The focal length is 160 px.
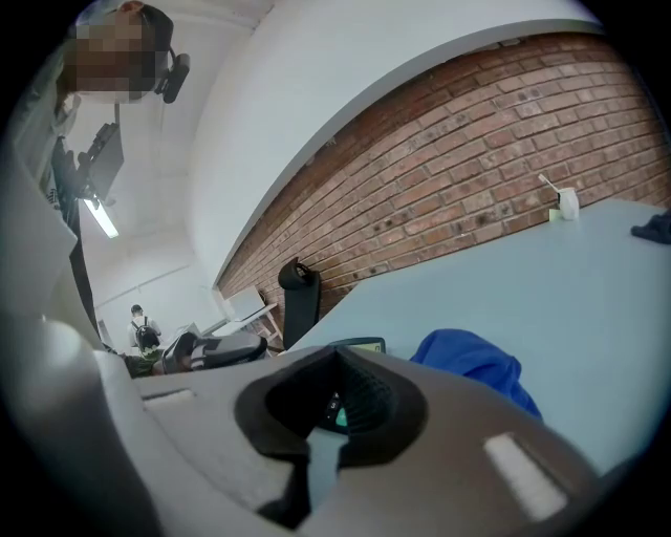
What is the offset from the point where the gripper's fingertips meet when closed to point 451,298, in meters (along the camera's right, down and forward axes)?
(0.272, 0.019, 0.209)

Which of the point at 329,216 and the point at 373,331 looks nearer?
the point at 373,331

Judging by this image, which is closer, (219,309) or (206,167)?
(206,167)

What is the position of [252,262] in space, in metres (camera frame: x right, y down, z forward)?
(-0.851, -0.045, 1.489)

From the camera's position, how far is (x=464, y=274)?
0.37m

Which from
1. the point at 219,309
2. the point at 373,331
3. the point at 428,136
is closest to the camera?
the point at 373,331

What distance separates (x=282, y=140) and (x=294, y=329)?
1029 millimetres

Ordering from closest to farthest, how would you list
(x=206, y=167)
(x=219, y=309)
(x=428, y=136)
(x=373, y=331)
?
(x=373, y=331), (x=428, y=136), (x=206, y=167), (x=219, y=309)

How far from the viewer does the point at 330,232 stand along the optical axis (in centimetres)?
82.6

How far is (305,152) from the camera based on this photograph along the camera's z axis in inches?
24.89

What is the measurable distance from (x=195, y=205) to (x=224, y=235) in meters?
1.20

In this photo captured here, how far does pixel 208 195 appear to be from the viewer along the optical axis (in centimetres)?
135.2

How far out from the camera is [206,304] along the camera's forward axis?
262.6 centimetres

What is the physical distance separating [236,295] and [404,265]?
1.46 metres

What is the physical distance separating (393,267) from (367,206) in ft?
0.99

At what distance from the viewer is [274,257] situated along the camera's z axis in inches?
48.06

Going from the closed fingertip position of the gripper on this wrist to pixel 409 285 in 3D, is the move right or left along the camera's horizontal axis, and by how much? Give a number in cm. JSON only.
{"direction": "right", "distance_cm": 24.4}

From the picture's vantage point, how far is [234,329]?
115.7cm

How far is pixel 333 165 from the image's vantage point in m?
0.68

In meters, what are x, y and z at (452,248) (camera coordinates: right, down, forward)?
(0.445, -0.074, 0.528)

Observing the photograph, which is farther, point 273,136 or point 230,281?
point 230,281

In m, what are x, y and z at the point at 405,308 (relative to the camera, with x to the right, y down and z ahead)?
(0.175, 0.107, 0.379)

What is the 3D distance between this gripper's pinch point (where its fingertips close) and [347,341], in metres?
0.18

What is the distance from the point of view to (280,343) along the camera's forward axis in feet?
6.03

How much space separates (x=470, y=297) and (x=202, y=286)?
388.4cm

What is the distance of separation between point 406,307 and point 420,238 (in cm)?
34.1

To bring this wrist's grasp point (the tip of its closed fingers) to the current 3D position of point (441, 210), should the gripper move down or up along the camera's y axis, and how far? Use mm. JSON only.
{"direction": "up", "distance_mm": 264}
